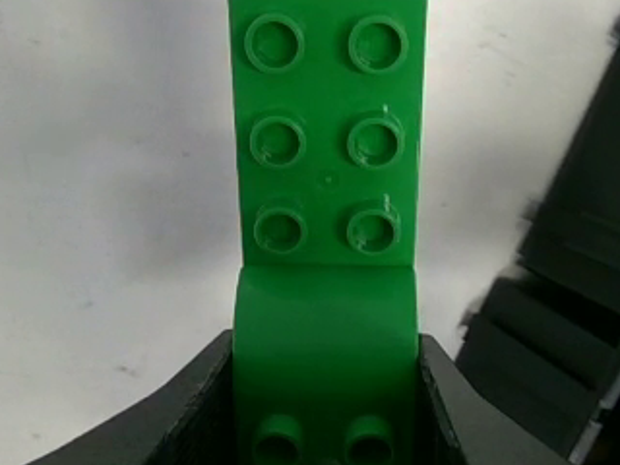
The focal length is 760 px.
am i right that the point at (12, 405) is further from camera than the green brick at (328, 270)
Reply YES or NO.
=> YES
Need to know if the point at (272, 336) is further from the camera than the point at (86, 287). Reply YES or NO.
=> NO
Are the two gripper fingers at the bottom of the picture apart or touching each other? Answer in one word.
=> Apart
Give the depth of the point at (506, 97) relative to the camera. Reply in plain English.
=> I'd estimate 30.5 cm.
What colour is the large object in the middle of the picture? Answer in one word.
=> Green
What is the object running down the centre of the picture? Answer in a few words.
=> A toy building brick
